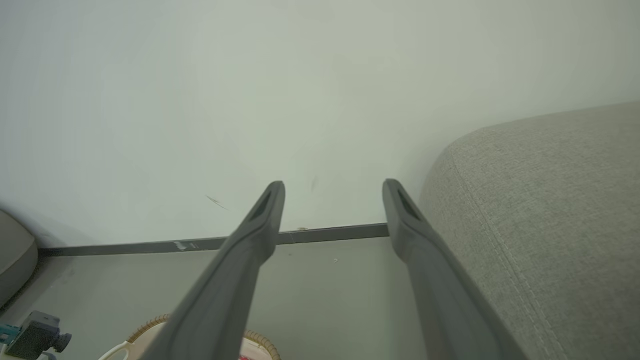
The surface at (351, 82) or the surface at (293, 161), farther from camera? Tell me briefly.
=> The surface at (293, 161), it's more distant.
The surface at (452, 133) vs the surface at (517, 261): is the first one nearer the camera?
=> No.
Tell me the distance from the viewpoint to the surface at (114, 287). I need it in centimetres. Tell me briefly.
=> Depth: 67.1 cm.
Depth estimate for the surface at (359, 197), please. I need it in centimetres. Tell me briefly.
=> The depth is 53.4 cm.
